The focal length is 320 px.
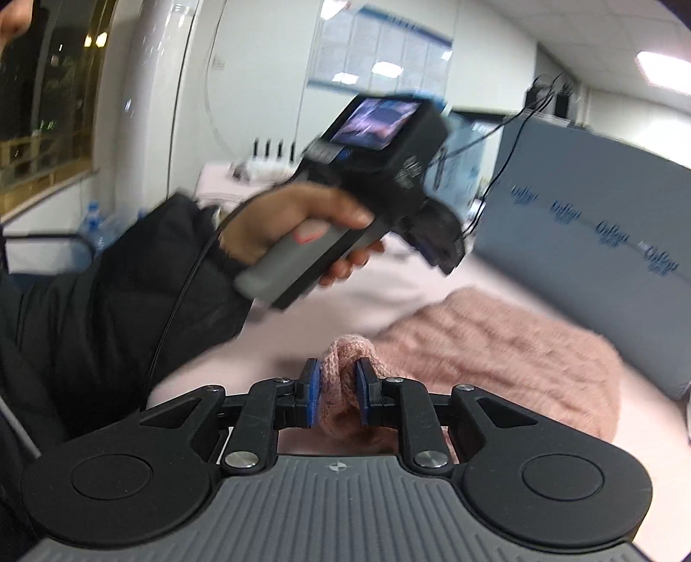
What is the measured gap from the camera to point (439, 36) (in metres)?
1.925

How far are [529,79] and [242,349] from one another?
3.589 metres

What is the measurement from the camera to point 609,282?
32.0cm

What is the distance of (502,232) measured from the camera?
1.634 feet

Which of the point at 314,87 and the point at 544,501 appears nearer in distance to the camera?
the point at 544,501

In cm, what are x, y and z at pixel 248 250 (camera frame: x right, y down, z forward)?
(-6.3, -2.8, 22.5)

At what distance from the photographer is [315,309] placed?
0.302 metres

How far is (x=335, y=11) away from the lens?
1.662m

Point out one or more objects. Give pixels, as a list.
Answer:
- pink knitted sweater (496,342)

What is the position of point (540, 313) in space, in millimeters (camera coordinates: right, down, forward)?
(292, 35, 392)

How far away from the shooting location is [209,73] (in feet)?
5.400

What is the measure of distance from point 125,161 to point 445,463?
6.440ft

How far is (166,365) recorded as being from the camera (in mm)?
192

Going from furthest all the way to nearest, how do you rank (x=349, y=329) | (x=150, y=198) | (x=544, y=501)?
(x=150, y=198), (x=349, y=329), (x=544, y=501)

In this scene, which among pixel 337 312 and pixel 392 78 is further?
pixel 392 78

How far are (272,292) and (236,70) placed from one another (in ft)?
7.063

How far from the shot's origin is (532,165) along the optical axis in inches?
16.56

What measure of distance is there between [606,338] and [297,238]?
0.429 m
